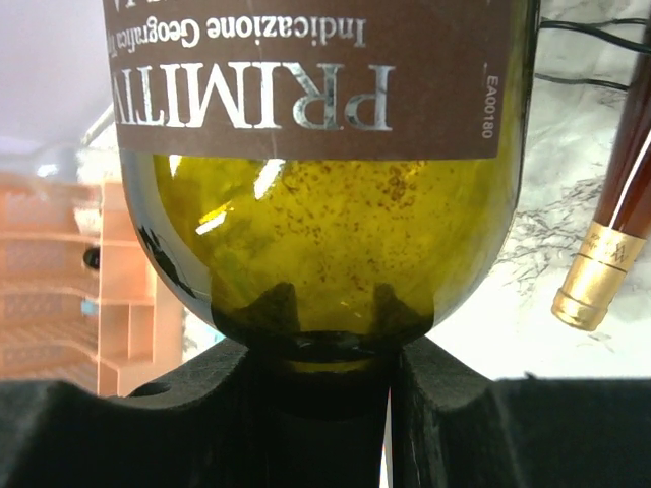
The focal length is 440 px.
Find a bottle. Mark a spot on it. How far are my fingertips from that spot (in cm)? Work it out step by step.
Where the fingertips would meet: pixel (335, 303), depth ~ 14.9 cm
Bottle: pixel (320, 121), depth ~ 6.9 cm
Ahead = object depth - fingertip depth = 6.9 - 14.9 = -8.0 cm
Right of the fingertips ~ 0.0 cm
Down from the fingertips ~ -3.9 cm
Total distance = sqrt(ahead**2 + right**2 + down**2) = sqrt((-8.0)**2 + 0.0**2 + (-3.9)**2) = 8.9 cm
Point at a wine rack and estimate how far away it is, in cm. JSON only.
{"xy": [53, 319], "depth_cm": 76.5}
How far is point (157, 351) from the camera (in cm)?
60.0
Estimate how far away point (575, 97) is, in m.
0.304
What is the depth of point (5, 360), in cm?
70.8
